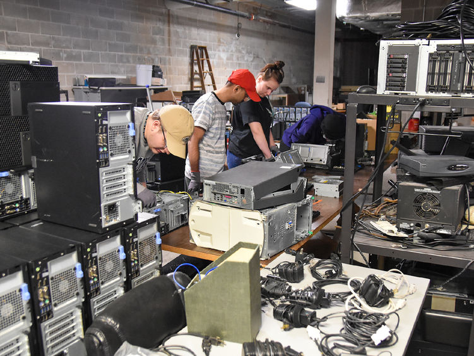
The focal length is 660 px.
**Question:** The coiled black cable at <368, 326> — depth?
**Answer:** 202.7 cm

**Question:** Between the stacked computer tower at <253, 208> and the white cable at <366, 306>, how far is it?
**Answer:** 61.0 cm

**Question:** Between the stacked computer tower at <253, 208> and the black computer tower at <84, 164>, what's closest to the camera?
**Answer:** the black computer tower

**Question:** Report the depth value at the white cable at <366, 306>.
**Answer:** 212.1 cm

